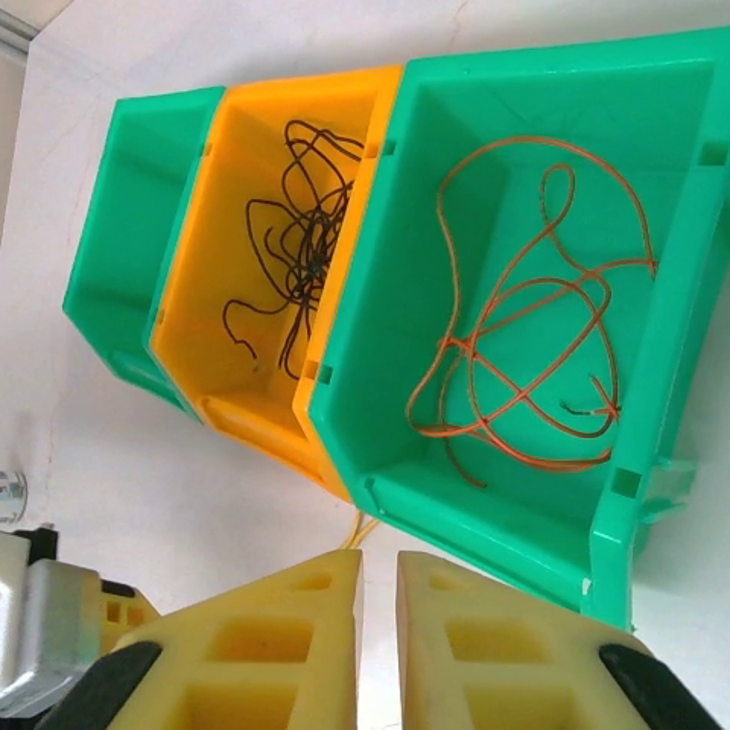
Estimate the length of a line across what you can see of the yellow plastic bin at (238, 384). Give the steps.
True size ≈ 17.7 cm
Opposite edges: (247, 441), (292, 79)
Size in pixels = √((292 − 247)² + (441 − 79)²) = 365 px
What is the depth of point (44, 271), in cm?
60.9
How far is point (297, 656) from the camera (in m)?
0.075
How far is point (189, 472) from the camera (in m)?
0.405
